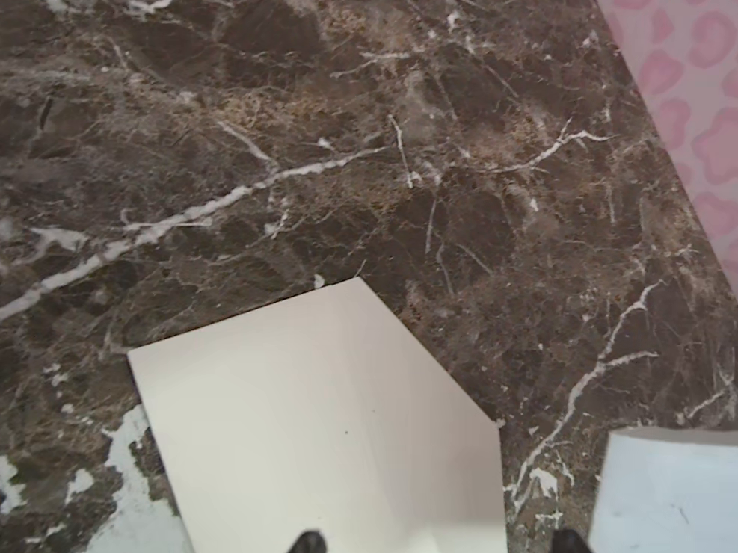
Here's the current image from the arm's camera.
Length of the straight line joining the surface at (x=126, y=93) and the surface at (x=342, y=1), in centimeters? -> Approx. 17.9 centimeters
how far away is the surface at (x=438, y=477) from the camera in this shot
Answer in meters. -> Approx. 0.296 meters
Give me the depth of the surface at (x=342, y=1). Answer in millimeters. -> Approx. 382 millimeters
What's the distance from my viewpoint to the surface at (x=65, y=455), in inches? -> Approx. 8.8 inches
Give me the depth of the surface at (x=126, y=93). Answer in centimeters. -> Approx. 28.3 centimeters
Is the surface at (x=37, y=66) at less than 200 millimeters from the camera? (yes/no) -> No
